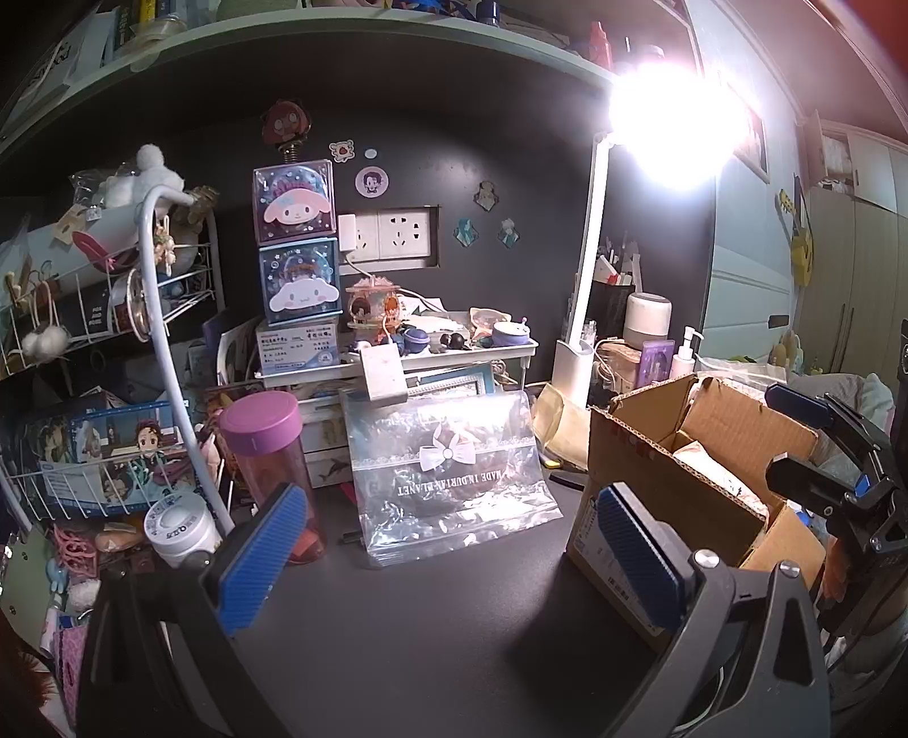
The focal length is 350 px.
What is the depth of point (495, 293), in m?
0.591
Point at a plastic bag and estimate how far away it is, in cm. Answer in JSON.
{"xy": [446, 472], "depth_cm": 37.0}
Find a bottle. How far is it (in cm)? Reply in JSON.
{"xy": [682, 362], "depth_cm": 51.8}
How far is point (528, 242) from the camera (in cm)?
57.3
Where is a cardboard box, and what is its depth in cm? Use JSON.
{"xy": [647, 424], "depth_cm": 27.6}
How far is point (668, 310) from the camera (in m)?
0.534
